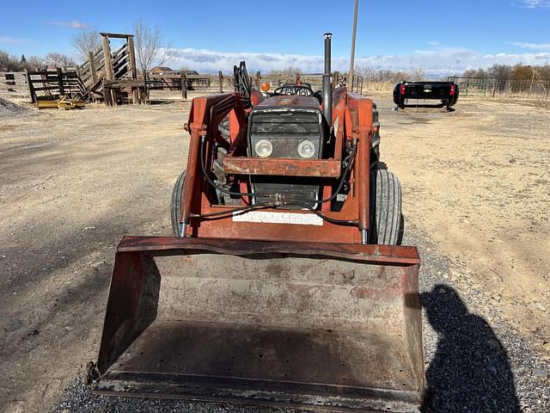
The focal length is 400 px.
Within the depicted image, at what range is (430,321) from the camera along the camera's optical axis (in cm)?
288

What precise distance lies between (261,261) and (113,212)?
10.6ft

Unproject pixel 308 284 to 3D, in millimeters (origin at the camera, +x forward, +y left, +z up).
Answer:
(2553, -216, -495)

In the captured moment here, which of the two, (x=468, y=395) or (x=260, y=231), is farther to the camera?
(x=260, y=231)

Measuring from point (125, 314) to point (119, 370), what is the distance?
33 centimetres

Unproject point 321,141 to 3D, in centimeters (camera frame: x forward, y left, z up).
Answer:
(338, -39, 55)

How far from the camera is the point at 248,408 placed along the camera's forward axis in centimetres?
219

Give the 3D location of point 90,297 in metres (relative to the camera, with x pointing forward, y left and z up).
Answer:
(3.22, 1.48, -0.73)

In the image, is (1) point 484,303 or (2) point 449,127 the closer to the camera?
(1) point 484,303

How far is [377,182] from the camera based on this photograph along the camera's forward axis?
3.52 m

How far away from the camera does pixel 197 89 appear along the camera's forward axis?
34.6 metres

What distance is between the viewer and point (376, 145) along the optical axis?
4.87 metres

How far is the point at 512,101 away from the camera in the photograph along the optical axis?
23.4 metres

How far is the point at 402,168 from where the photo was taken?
7.45 meters

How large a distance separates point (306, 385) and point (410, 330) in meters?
0.65

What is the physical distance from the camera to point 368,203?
2854mm

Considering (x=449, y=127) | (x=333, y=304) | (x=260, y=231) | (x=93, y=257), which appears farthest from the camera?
(x=449, y=127)

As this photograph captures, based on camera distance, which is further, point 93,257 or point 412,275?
point 93,257

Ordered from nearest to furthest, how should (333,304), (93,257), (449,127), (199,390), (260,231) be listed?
(199,390), (333,304), (260,231), (93,257), (449,127)

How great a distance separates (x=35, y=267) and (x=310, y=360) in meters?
2.84

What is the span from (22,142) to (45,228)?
7111mm

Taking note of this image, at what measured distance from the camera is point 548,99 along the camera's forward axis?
2450 centimetres

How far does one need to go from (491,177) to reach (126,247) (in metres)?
6.22
